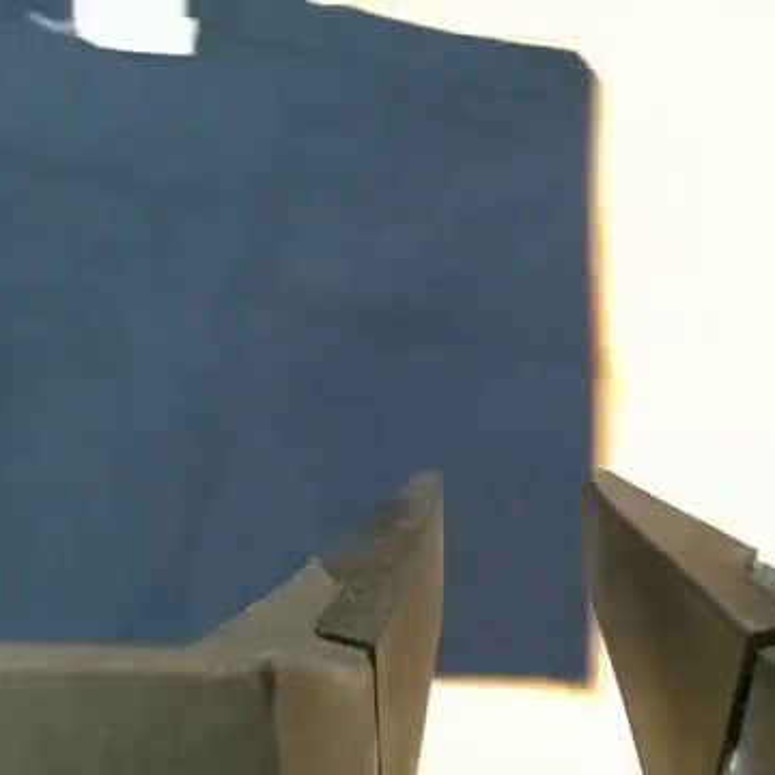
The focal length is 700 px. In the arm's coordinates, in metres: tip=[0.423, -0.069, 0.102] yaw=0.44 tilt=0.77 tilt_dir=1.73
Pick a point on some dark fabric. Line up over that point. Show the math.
Dark fabric: at (216, 308)
Where the gripper would land: (395, 590)
Gap right in the image ≈ -0.059 m
Gap up in the image ≈ 0.083 m
Image right, in the arm's axes = (cos(yaw), sin(yaw)) = (cos(0.44), sin(0.44)) = (0.905, 0.426)
Image up, in the arm's axes = (-sin(yaw), cos(yaw)) = (-0.426, 0.905)
Move = gap right * image right + gap up * image up = -0.059 * (0.905, 0.426) + 0.083 * (-0.426, 0.905) = (-0.089, 0.050) m
New position = tip + move = (0.423, -0.069) + (-0.089, 0.050) = (0.334, -0.019) m
Distance to move = sqrt((-0.089)^2 + 0.050^2) = 0.102 m
Already lined up (within 0.02 m)? 0.102 >= 0.02, so no
